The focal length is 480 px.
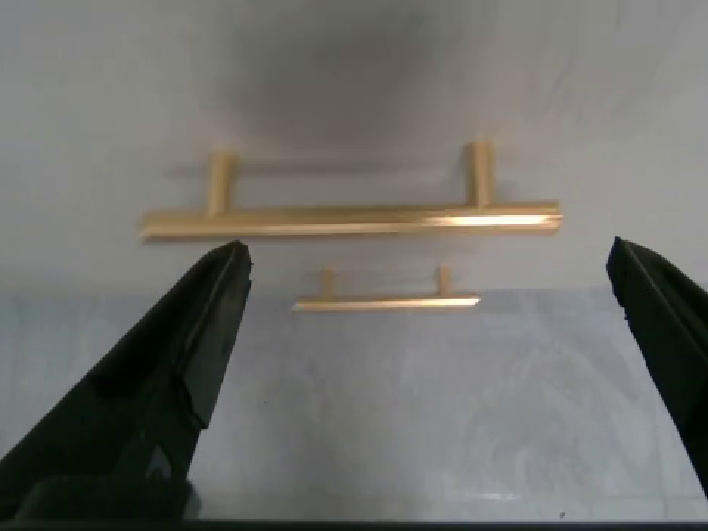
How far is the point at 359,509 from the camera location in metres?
0.548

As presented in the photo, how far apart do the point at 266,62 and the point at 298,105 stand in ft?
0.083

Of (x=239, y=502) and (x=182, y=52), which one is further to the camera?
(x=239, y=502)

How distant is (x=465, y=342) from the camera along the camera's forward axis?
57.5 cm

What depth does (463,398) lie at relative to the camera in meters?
0.559

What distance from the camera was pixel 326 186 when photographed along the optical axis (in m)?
0.251

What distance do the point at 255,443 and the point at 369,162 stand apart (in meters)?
0.455

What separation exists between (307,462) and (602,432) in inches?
13.58

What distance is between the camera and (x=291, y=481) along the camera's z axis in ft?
1.853

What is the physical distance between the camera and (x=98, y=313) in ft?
2.123

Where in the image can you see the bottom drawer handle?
(387, 303)

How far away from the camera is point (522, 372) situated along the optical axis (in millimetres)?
556

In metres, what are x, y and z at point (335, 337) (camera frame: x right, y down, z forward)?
(-0.021, 0.089, 0.600)

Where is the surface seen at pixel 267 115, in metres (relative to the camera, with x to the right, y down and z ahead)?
(-0.033, -0.058, 0.189)

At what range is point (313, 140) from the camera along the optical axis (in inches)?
8.14

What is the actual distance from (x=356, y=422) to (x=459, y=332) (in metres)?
0.163
